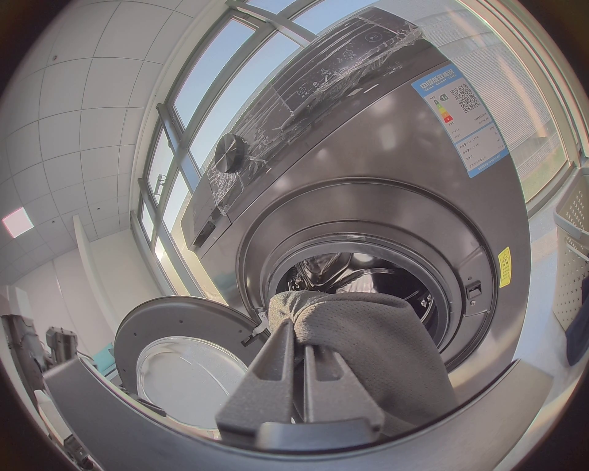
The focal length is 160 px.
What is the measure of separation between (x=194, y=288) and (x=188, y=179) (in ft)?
5.67

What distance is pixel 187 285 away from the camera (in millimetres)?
2163

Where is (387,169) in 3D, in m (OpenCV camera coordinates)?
(0.093, -0.066, 0.140)

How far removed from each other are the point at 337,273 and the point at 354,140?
466mm

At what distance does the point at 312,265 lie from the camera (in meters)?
0.60

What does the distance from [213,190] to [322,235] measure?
0.665 feet

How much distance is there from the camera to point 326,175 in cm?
17.1

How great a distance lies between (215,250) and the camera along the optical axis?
32.2 centimetres

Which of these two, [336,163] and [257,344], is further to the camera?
[257,344]

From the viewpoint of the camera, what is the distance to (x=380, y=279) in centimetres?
47.9

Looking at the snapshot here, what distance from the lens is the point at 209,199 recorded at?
0.875 feet

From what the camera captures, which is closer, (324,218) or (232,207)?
(324,218)

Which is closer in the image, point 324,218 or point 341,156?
point 341,156

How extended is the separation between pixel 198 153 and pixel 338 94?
1.75 m

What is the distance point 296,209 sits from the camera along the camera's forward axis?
20.9cm

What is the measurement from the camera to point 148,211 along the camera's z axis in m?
2.11

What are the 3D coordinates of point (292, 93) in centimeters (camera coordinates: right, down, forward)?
(-0.3, -16.5, 14.7)

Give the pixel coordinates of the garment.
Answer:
(374, 350)
